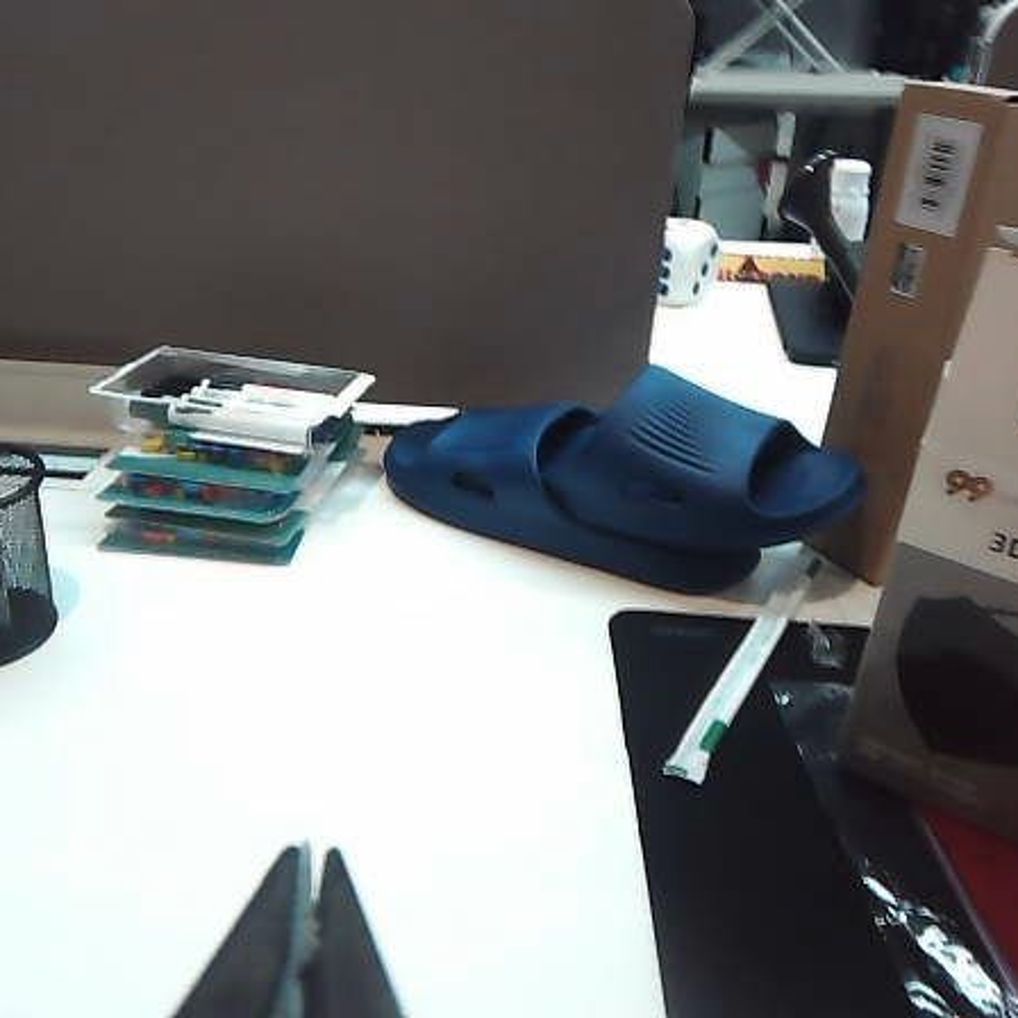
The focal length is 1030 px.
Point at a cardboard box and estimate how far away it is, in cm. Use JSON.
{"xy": [978, 153], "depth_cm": 55.3}
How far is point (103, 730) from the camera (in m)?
0.520
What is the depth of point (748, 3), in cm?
353.2
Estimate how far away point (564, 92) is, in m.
0.737
